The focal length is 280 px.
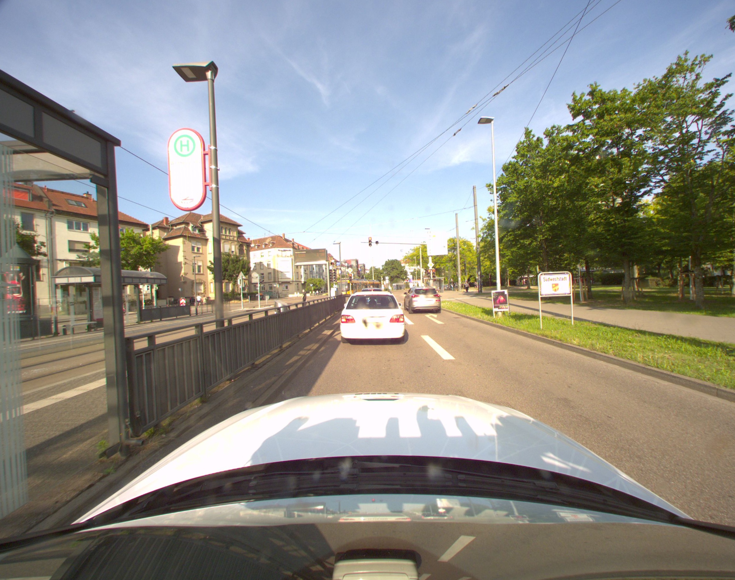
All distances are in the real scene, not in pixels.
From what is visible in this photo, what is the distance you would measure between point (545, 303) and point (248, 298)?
51.4 metres

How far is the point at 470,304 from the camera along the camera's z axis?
1835 cm

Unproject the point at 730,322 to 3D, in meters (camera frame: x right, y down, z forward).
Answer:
(9.58, 0.91, 7.38)

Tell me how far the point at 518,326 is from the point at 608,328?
2330mm

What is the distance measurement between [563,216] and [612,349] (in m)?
16.1

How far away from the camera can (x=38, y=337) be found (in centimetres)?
174

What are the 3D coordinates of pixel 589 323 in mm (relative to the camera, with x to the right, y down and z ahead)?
(6793, 1093, 8618)

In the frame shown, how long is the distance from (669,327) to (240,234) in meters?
63.7

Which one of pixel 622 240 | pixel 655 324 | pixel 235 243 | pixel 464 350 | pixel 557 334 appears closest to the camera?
pixel 464 350

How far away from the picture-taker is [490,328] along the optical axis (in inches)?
395

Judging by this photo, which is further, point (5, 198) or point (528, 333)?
point (528, 333)

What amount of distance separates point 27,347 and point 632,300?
71.4 feet

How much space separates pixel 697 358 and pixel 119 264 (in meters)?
8.25

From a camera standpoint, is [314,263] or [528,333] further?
[314,263]

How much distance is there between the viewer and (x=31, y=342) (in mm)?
1671

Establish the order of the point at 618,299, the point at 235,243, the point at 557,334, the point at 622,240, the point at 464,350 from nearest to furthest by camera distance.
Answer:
1. the point at 464,350
2. the point at 557,334
3. the point at 622,240
4. the point at 618,299
5. the point at 235,243

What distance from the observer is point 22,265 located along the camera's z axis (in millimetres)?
1655

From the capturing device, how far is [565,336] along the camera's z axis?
6988 millimetres

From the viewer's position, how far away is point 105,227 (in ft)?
7.54

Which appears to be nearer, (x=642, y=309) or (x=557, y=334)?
(x=557, y=334)

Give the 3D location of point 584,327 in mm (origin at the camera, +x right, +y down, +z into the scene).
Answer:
(6151, 1124, 8001)

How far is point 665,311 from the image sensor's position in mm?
9988

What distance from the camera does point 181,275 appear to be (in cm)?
4895
